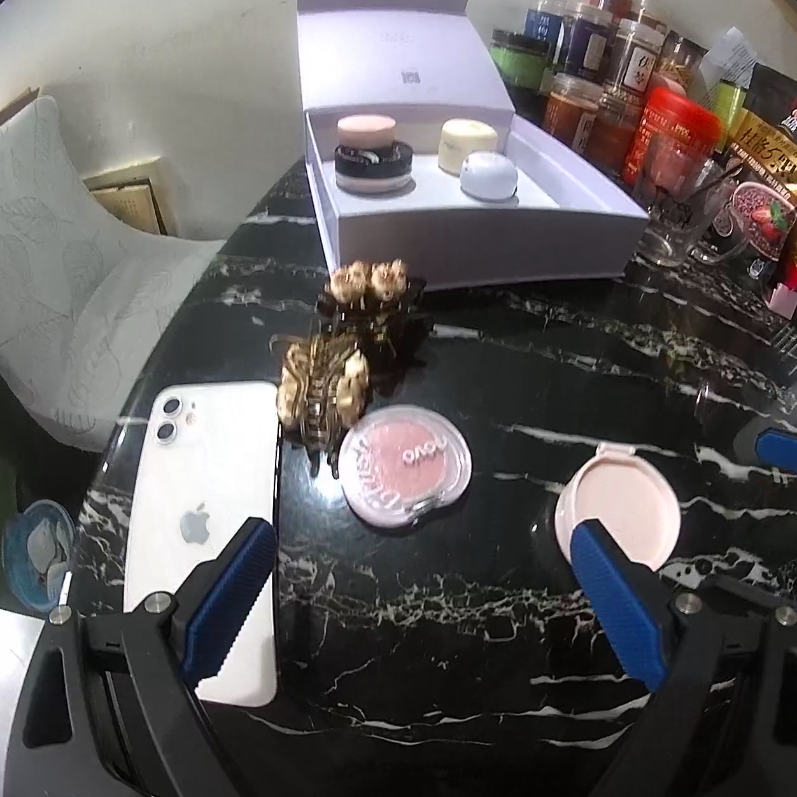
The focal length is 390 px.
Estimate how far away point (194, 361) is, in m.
0.191
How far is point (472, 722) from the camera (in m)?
0.117
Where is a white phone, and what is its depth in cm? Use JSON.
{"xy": [202, 510], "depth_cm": 14.4}
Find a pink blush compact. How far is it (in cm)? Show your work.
Position in the image: (406, 468)
Endpoints: (343, 492), (460, 433)
Size in the image = sqrt((460 - 343)^2 + (492 - 433)^2) = 131 px
True size: about 5.7 cm
Depth = focal length * true size / size in the image = 390 * 5.7 / 131 = 17.0 cm
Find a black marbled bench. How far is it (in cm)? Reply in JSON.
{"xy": [565, 395], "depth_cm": 20.6}
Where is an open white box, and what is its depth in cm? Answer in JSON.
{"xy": [470, 223], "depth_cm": 20.0}
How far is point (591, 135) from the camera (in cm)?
37.2
